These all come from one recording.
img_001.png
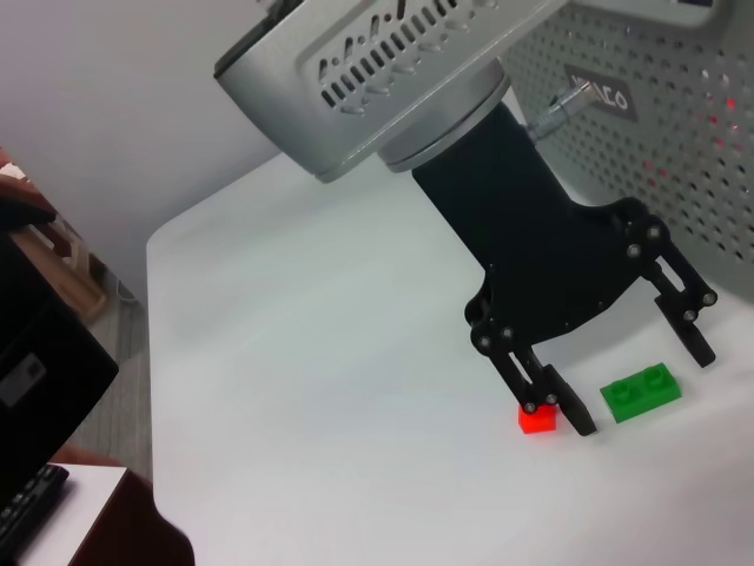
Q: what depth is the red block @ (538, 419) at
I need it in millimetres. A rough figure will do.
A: 340 millimeters.
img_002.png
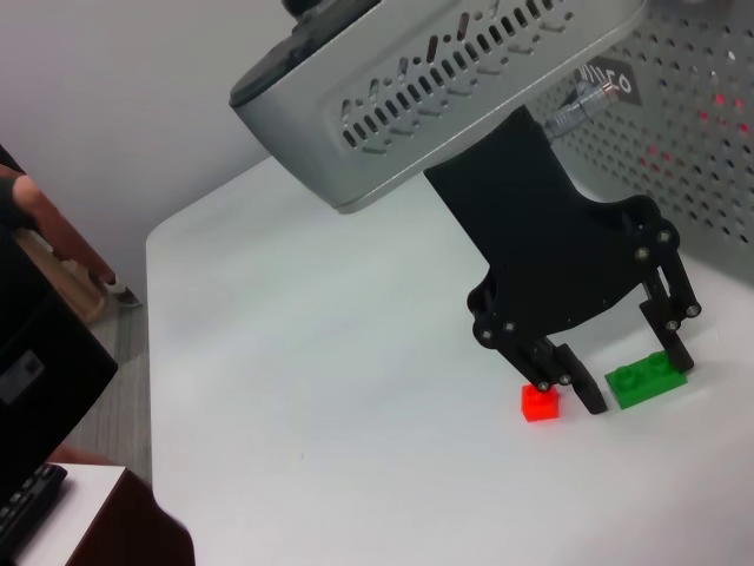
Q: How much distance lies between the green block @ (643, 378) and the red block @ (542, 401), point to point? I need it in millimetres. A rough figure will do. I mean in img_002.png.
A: 46 millimeters.
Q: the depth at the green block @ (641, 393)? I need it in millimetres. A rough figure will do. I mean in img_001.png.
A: 325 millimeters.
